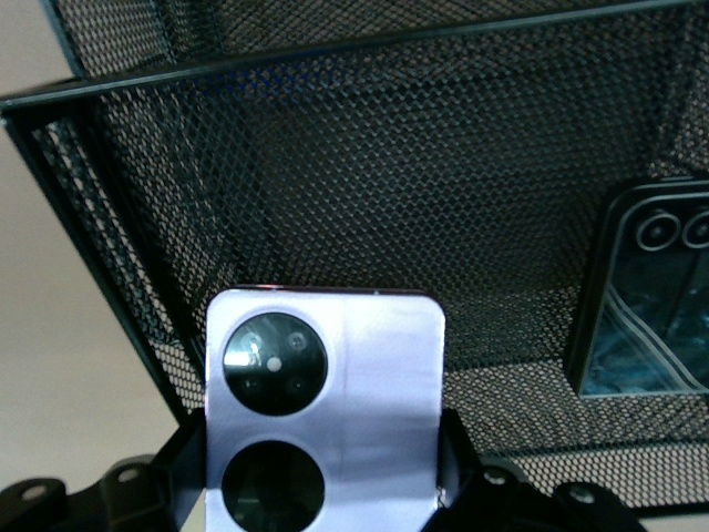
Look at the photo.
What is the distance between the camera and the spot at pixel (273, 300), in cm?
~12.7 cm

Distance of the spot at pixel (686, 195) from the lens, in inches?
~5.0 in

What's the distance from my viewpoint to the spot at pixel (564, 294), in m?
~0.310 m

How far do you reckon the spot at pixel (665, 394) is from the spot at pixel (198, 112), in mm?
~250 mm

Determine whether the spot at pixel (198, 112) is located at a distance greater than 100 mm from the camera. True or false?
True

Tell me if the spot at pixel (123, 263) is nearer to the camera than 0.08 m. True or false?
False

